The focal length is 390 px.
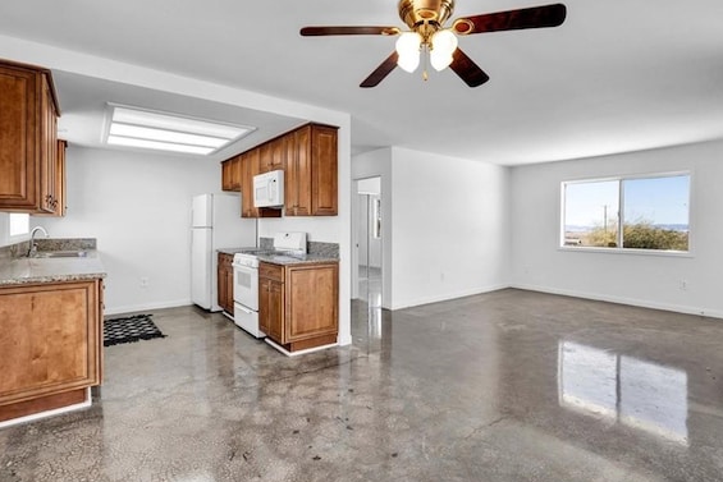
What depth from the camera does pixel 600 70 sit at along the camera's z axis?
2960 mm

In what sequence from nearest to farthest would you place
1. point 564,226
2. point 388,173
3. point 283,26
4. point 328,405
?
point 283,26
point 328,405
point 388,173
point 564,226

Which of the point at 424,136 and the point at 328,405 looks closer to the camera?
the point at 328,405

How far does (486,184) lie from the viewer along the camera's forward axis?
7.28 meters

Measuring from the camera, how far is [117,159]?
5.55 meters

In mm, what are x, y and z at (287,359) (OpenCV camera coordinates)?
(-697, 1121, 3707)

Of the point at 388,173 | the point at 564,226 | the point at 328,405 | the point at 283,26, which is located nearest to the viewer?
the point at 283,26

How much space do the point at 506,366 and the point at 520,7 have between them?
2842 millimetres

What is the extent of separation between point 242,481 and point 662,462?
222 cm

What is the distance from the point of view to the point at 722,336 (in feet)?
14.3

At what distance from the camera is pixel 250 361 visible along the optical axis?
3660mm

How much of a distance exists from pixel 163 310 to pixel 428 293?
402 cm

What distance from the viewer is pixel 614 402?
282cm

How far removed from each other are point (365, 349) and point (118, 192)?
418cm

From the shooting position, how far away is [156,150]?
17.6 ft

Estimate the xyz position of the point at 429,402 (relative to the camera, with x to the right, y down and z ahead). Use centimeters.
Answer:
(49, 116, 281)

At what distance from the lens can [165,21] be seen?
90.4 inches

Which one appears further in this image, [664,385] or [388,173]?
[388,173]

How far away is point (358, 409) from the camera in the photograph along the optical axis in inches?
106

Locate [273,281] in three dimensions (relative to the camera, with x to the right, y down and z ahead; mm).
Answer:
(-891, 414, 3984)

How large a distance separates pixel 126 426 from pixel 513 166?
733cm

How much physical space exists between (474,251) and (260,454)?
562 centimetres
